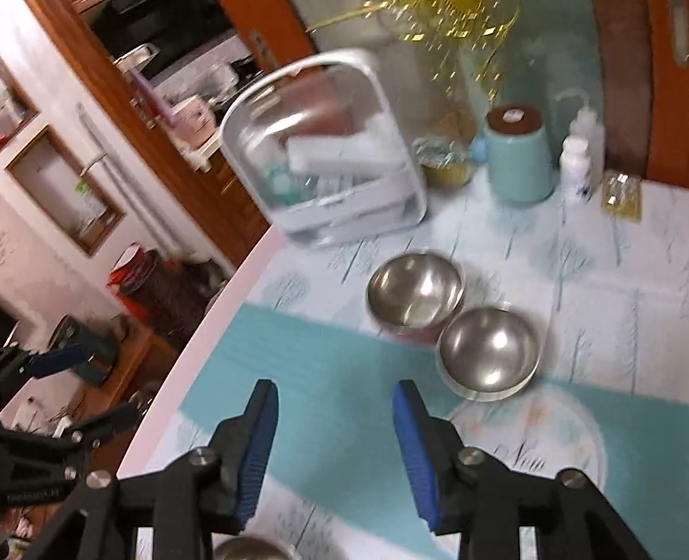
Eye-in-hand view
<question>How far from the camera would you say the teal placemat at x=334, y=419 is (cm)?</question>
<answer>40.6 cm.</answer>
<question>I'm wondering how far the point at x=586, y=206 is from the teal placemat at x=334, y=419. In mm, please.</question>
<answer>roughly 486 mm</answer>
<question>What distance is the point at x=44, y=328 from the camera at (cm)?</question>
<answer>About 119.5 cm from the camera.</answer>
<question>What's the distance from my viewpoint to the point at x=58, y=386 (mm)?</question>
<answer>The camera is 1231 mm from the point at x=58, y=386.</answer>
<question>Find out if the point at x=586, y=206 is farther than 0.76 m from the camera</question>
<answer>No.</answer>
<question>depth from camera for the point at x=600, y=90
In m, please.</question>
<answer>Somewhere near 0.404 m.</answer>
